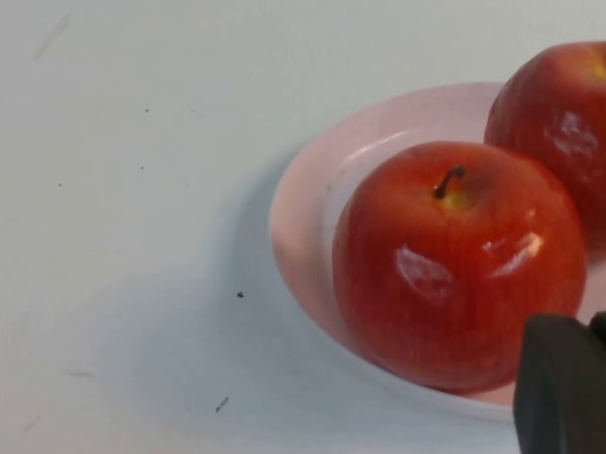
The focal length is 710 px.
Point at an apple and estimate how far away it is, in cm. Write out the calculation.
Pixel: (459, 235)
Opposite edges: (332, 267), (585, 267)
Apparent span = 585 - 332 = 253 px
Physical span ≈ 7.7 cm
Depth = focal length × physical span / apparent span = 710 × 7.7 / 253 = 21.6 cm
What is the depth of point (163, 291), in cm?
29.4
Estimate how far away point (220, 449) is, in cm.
23.9
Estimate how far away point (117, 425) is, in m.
0.25
